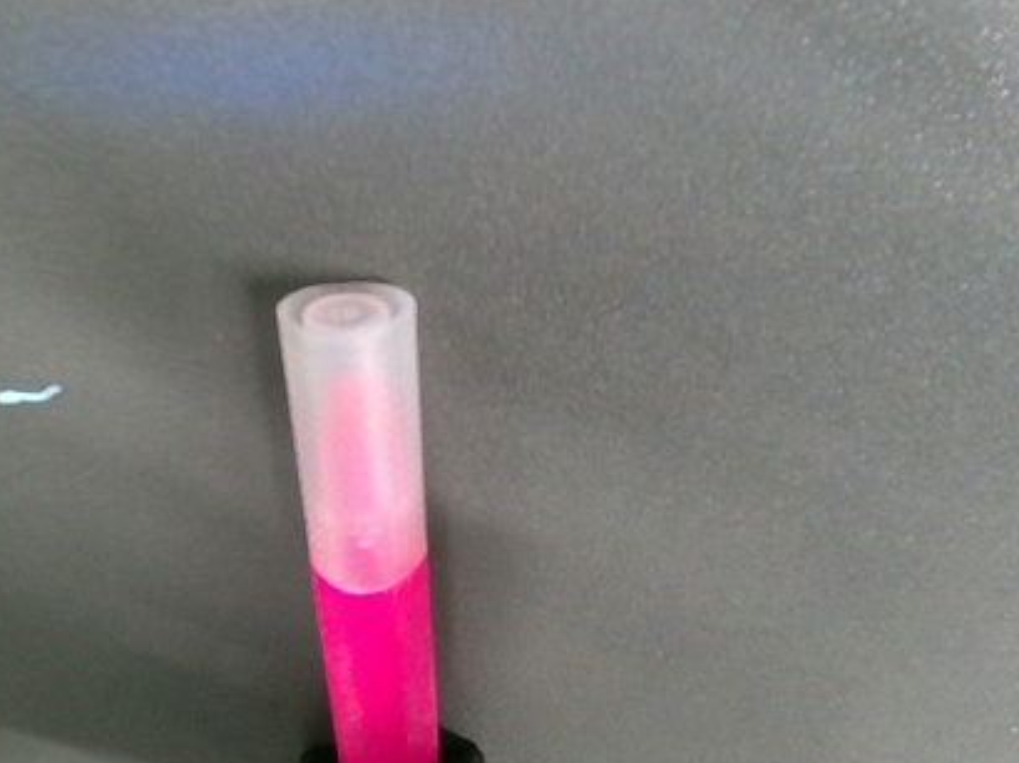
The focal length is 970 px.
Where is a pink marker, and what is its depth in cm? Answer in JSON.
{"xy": [351, 361], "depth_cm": 10.6}
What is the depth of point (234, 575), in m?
0.136
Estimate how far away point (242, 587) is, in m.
0.137
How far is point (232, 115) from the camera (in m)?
0.102
